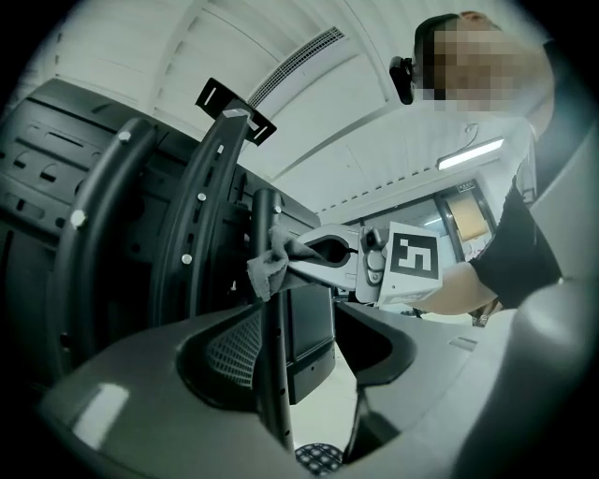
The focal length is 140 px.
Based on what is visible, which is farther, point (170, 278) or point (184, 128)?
point (184, 128)

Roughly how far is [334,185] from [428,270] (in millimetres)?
2561

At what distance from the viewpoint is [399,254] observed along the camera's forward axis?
0.134 metres

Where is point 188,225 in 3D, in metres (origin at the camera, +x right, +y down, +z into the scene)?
(-0.142, -0.015, 0.156)

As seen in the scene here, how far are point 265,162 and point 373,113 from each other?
4.039ft

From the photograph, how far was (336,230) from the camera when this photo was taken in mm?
198

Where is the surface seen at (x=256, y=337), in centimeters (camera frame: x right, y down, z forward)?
(-2.9, 7.0, 8.4)

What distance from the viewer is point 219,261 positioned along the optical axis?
183mm

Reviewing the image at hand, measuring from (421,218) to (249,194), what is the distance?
10.897 ft

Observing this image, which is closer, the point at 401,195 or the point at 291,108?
the point at 291,108

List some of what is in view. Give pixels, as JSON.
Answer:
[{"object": "pole", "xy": [272, 375]}, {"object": "cloth", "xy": [267, 267]}]

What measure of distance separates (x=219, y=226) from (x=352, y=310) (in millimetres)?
198

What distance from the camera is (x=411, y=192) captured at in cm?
222.0

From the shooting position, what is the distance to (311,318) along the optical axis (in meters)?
0.437

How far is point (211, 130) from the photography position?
8.10 inches

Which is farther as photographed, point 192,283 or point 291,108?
point 291,108

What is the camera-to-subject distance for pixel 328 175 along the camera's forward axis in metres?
2.156

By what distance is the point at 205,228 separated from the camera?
0.173 meters
